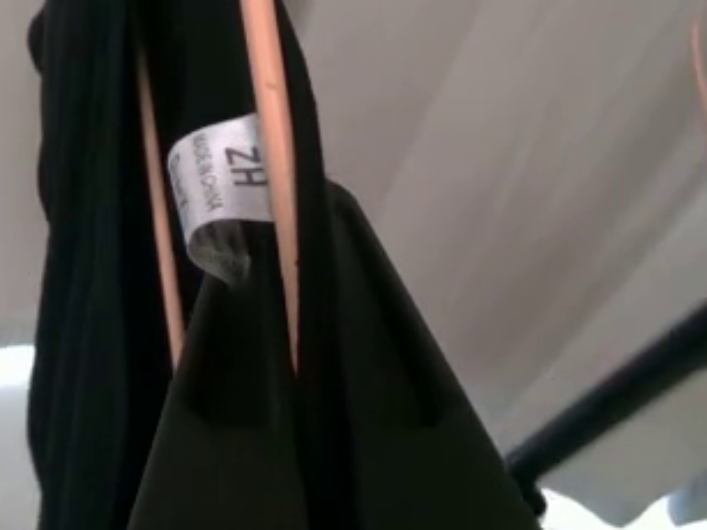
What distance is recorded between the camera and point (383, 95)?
0.747 metres

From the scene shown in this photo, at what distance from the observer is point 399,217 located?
873mm

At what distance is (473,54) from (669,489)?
0.824 meters

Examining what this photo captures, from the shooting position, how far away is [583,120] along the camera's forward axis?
737 millimetres

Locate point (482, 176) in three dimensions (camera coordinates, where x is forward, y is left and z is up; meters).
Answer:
(0.811, -0.131, 0.095)

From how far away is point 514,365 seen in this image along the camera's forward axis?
1045mm

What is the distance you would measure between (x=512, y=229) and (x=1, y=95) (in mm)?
592

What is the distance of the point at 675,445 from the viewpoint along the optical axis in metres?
1.131

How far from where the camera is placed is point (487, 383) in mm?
1084

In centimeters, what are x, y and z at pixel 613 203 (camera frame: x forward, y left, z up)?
(82.0, -26.3, 6.5)

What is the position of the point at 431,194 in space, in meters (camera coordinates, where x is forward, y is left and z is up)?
(0.840, -0.082, 0.078)

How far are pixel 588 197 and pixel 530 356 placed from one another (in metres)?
0.284

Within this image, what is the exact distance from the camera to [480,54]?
694mm

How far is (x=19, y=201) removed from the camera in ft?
2.951

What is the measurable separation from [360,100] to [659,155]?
0.946 ft

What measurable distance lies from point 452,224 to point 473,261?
2.54 inches

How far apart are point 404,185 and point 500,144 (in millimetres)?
115

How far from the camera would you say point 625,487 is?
1241 millimetres
